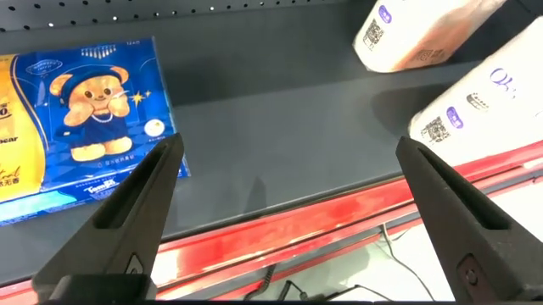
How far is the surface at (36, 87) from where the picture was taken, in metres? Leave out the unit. 0.249
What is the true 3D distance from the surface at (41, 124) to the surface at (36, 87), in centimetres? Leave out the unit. 4.2
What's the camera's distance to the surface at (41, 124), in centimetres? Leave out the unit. 23.3
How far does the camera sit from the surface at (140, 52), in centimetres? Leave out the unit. 28.2
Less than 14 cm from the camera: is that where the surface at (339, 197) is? No
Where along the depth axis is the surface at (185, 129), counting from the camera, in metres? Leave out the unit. 0.307
